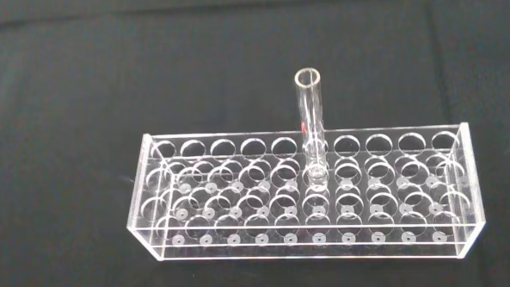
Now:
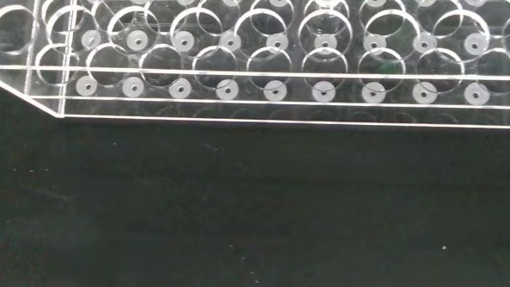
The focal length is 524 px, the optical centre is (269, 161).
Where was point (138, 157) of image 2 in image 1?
[208, 282]
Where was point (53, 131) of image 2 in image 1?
[154, 269]
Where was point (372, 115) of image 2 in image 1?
[349, 250]
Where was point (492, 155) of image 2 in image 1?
[422, 274]
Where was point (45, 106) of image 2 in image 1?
[156, 252]
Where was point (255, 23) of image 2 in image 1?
[278, 201]
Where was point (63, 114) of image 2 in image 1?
[163, 258]
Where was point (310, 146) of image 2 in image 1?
[313, 271]
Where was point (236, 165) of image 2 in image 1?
[268, 285]
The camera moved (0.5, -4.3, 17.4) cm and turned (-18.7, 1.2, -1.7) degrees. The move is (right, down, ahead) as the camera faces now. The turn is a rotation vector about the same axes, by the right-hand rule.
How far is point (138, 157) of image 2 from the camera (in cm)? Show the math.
Match in image 1: (208, 282)
Lens distortion: small
Corrected for the turn = (208, 282) rotated by (18.7, -1.2, 1.7) degrees = (197, 107)
Parallax in x = 197 - 138 = 59 px
Pixels from centre = 197 - 269 = -72 px
Depth = (focal length * move right - pixels from centre * move ahead) / parallax = (524 * 0.5 - (-72) * 17.4) / 59 = (262 - (-1252.8)) / 59 = 1514.8 / 59 = 25.7 cm
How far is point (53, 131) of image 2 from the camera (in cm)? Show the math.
Match in image 1: (154, 269)
Lens distortion: small
Corrected for the turn = (154, 269) rotated by (18.7, -1.2, 1.7) degrees = (143, 93)
Parallax in x = 143 - 53 = 90 px
Pixels from centre = 143 - 269 = -126 px
Depth = (focal length * move right - pixels from centre * move ahead) / parallax = (524 * 0.5 - (-126) * 17.4) / 90 = (262 - (-2192.4)) / 90 = 2454.4 / 90 = 27.3 cm
